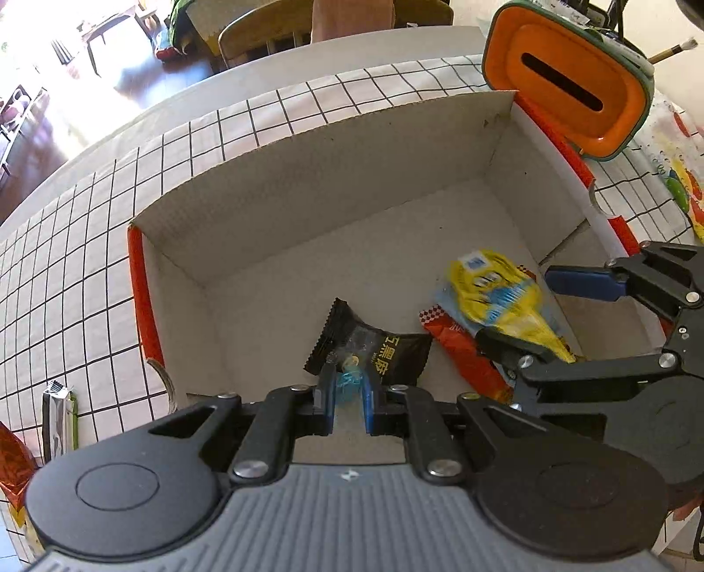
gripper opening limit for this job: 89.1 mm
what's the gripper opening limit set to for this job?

the gripper opening limit is 89.1 mm.

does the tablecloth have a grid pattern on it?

yes, it has dark grid lines on a white background.

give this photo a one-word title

snacks

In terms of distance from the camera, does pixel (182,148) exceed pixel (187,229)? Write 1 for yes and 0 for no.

1

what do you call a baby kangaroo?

a joey

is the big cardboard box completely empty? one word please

no

